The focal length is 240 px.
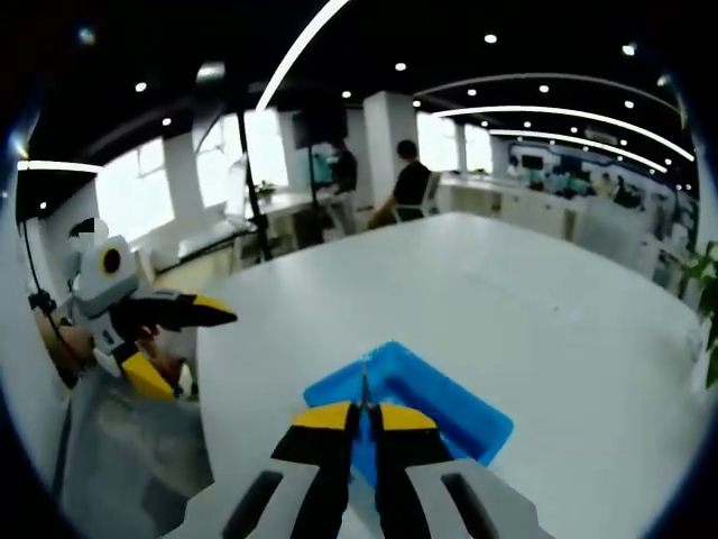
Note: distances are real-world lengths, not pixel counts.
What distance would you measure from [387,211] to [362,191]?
8.646 feet

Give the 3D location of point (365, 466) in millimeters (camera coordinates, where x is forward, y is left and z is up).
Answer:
(173, -2, -165)

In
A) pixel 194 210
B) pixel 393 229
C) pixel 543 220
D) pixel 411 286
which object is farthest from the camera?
pixel 194 210

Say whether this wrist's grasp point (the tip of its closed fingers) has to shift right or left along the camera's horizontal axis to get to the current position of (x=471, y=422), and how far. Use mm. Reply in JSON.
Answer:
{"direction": "right", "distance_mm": 102}

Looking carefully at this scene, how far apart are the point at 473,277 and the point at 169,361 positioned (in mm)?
1102

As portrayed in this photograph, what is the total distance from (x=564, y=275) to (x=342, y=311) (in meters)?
0.571

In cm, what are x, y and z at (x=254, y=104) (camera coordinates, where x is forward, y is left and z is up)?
(283.6, 183.4, 306.1)

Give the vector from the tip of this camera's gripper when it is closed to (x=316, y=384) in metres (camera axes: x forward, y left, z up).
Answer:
(0.094, 0.050, -0.036)

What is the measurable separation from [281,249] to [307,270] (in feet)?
7.000

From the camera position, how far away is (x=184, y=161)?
105.71 inches

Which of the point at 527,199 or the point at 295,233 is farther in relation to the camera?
the point at 295,233

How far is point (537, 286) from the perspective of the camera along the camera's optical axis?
1.412ft

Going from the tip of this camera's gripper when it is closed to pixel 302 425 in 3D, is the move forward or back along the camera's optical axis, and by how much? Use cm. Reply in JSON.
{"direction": "back", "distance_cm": 4.9}

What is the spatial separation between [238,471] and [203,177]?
426.3 centimetres

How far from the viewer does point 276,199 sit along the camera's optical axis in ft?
9.442

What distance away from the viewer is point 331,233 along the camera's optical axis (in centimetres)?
235.1

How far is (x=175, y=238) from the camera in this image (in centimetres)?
308.3

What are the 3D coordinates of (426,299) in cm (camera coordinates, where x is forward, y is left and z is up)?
(43.8, -12.1, -2.5)

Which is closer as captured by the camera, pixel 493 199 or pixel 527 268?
pixel 527 268

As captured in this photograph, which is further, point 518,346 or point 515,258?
point 515,258

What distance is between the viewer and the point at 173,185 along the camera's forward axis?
8.993 feet

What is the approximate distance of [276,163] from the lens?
138.61 inches

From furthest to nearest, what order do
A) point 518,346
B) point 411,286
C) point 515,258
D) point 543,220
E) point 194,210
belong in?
point 194,210 > point 543,220 > point 515,258 > point 411,286 > point 518,346

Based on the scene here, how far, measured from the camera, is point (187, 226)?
314.3 cm

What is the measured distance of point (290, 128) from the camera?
11.069 feet

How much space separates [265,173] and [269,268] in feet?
12.070

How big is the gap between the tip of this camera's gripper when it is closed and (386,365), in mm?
151
